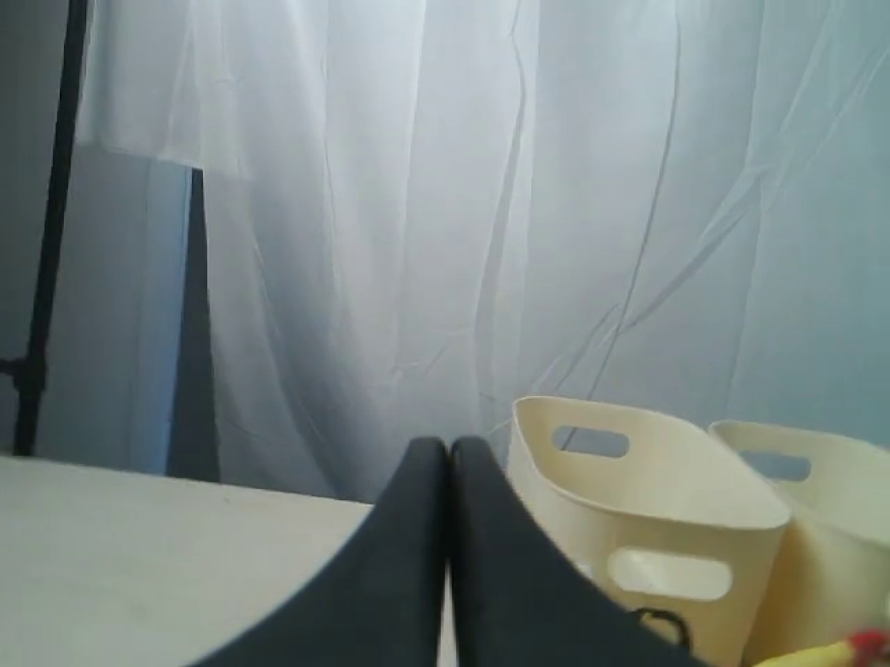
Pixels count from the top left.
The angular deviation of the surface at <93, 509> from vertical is 90°.
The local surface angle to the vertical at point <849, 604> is 3°.
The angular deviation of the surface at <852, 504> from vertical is 12°.
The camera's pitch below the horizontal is 11°.
